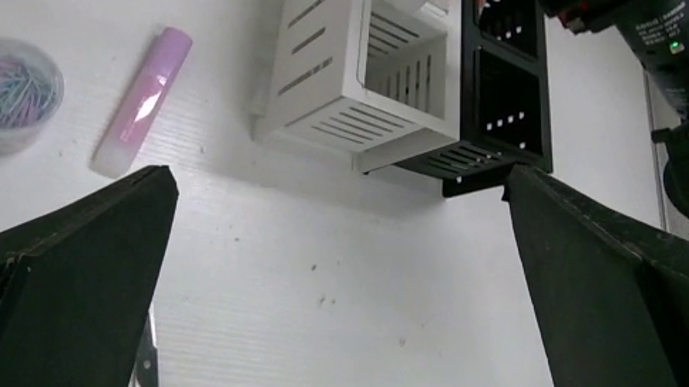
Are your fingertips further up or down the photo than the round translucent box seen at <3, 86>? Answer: In the photo, the fingertips appear further down.
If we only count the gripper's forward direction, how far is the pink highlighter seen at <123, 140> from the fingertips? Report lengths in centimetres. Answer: Still 14.8 cm.
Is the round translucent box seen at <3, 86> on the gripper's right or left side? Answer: Easy: left.
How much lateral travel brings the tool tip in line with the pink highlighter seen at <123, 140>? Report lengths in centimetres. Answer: That's 15.9 cm to the left.
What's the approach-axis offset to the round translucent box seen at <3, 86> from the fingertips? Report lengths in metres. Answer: Estimated 0.136 m.
